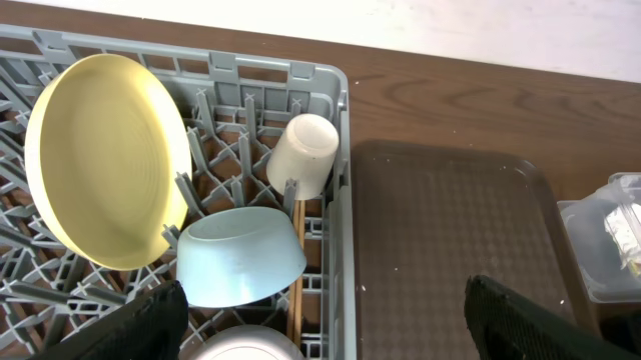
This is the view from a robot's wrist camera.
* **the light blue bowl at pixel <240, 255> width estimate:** 10.4 centimeters
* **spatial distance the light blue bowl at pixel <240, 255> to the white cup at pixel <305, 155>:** 12.3 centimeters
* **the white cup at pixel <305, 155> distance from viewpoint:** 32.9 centimeters
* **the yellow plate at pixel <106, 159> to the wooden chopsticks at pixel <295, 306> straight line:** 22.5 centimeters
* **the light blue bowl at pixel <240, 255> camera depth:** 25.2 centimeters
